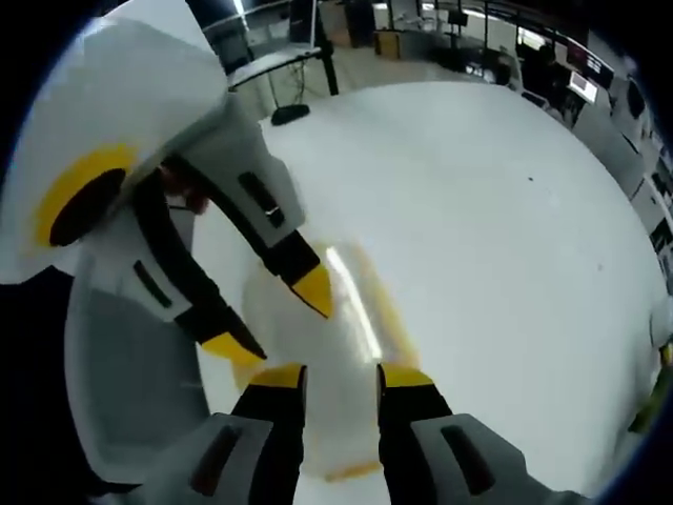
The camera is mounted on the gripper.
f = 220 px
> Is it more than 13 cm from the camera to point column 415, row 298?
yes
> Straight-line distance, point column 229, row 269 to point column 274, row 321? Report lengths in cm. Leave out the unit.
10.3
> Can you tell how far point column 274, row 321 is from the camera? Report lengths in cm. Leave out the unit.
23.4
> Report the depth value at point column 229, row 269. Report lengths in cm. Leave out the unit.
27.6
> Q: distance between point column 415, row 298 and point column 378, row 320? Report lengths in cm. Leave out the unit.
4.6
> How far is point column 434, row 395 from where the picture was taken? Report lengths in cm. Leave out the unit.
7.1
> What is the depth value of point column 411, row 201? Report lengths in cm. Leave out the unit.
28.3
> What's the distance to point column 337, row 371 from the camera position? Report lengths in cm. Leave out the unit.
20.0
